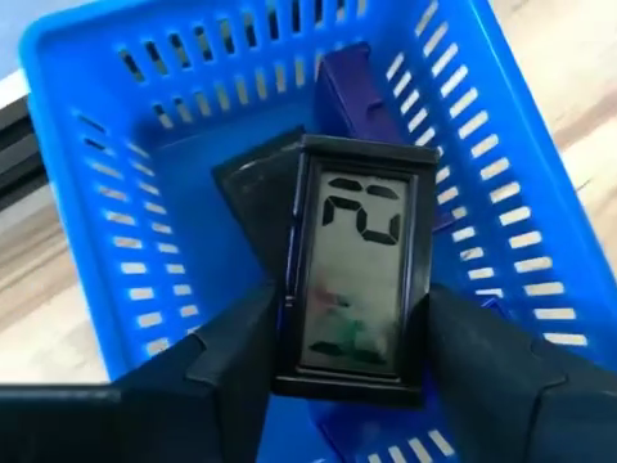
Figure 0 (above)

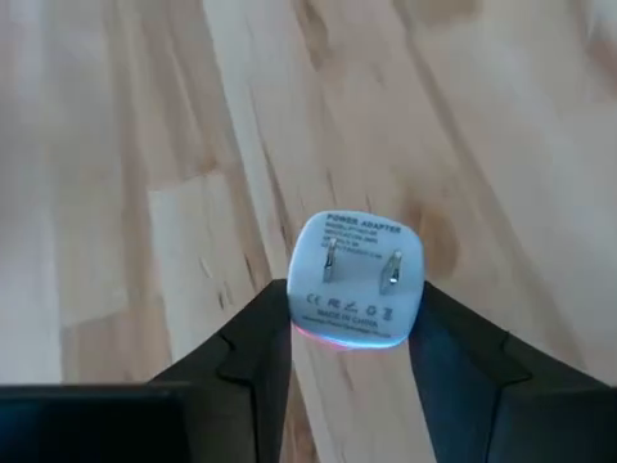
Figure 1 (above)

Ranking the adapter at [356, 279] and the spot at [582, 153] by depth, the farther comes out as the spot at [582, 153].
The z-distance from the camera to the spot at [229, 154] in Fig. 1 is 18.8 cm.
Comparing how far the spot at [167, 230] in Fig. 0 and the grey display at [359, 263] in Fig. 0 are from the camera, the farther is the spot at [167, 230] in Fig. 0.
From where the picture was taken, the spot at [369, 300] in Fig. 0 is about 9.6 cm away.
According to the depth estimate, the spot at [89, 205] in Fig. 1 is 18.5 cm from the camera.
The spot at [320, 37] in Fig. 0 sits 13.2 cm from the camera.
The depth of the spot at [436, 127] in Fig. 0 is 13.5 cm.
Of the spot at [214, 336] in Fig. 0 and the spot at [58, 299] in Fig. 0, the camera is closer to the spot at [214, 336] in Fig. 0.
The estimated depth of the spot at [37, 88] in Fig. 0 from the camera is 9.9 cm.
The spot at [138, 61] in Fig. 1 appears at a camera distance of 21.1 cm.
